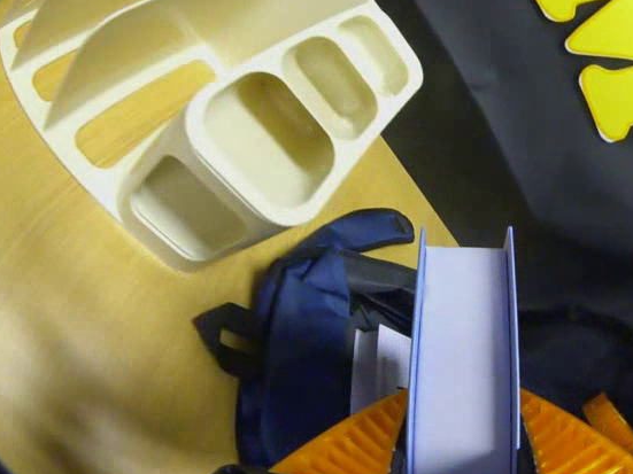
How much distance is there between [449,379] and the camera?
11.0cm

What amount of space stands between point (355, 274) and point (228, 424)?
0.210 m

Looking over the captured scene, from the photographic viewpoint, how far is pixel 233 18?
0.320 meters

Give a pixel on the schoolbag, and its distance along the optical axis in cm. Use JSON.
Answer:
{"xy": [300, 342], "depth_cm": 31.4}

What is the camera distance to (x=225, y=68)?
36.2cm

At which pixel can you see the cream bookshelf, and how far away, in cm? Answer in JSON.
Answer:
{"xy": [219, 67], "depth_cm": 36.2}

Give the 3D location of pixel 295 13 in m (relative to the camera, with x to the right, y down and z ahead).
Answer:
(-0.047, -0.237, 0.292)

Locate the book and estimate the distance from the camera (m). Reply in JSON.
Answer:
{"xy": [463, 399], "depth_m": 0.103}

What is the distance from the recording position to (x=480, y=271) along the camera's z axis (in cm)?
13.3

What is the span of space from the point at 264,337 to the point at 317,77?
0.238 m

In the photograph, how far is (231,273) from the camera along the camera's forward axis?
33.2 cm

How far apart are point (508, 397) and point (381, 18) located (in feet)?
1.094

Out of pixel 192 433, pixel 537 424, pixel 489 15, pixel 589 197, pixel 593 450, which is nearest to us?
pixel 593 450

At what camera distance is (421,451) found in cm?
9.7

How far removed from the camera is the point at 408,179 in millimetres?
637

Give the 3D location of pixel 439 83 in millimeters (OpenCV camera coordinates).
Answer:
(166, -269, 488)

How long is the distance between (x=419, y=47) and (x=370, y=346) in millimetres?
465

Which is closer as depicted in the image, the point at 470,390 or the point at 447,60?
the point at 470,390

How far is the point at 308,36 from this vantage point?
9.31 inches

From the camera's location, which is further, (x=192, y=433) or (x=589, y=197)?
(x=589, y=197)
